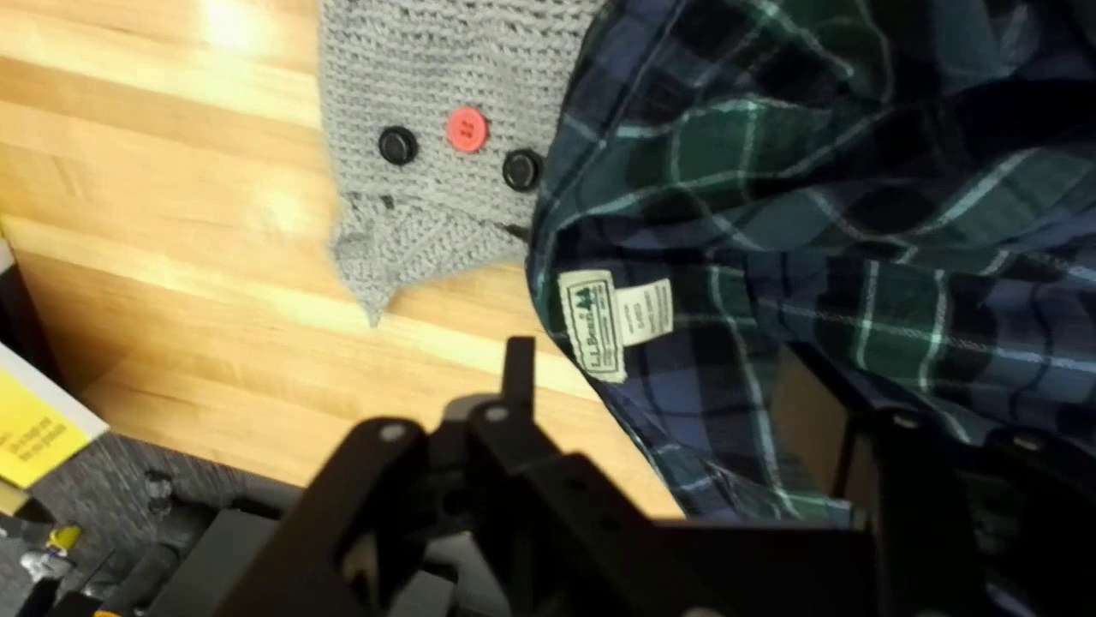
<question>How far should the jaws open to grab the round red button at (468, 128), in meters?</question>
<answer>0.019 m.</answer>
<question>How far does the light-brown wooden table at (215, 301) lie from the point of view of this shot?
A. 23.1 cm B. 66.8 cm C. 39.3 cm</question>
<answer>C. 39.3 cm</answer>
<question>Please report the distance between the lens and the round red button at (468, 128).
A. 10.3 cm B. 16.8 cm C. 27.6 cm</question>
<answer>C. 27.6 cm</answer>
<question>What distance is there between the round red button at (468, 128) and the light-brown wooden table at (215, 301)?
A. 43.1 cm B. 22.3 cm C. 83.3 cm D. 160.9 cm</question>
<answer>B. 22.3 cm</answer>
